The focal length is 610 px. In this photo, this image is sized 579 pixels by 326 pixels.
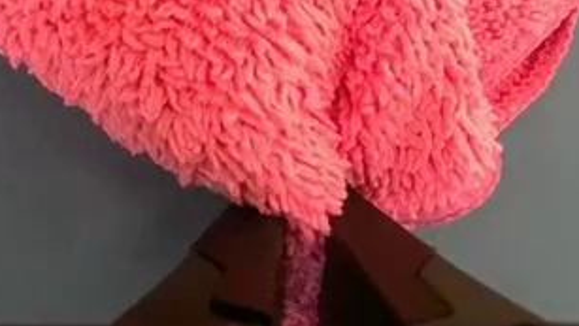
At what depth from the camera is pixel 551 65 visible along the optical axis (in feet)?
0.391

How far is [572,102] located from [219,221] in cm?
7.8

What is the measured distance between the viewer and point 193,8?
92 millimetres

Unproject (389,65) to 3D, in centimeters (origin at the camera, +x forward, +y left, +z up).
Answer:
(10.1, -1.6, 1.6)

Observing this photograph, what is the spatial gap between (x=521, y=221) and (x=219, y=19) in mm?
67

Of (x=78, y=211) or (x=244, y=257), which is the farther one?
(x=78, y=211)

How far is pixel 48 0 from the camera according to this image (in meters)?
0.090

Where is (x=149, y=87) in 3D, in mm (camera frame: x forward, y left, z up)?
(92, 22, 12)

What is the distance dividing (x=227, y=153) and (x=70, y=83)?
2.7cm

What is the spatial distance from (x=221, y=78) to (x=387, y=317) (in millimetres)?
42

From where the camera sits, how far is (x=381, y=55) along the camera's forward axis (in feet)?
0.332

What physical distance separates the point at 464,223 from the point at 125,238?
0.202ft

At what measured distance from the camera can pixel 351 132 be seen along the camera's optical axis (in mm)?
103

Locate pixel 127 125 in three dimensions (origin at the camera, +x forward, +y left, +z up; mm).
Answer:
(93, 25, 6)

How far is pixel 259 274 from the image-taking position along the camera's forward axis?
0.230ft

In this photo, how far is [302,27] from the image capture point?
9.6cm

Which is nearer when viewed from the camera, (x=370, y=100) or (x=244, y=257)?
(x=244, y=257)

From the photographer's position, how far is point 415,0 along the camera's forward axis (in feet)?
0.326

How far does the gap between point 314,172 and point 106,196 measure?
4.1 centimetres

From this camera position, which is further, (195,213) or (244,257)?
(195,213)

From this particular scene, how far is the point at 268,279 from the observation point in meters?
0.070
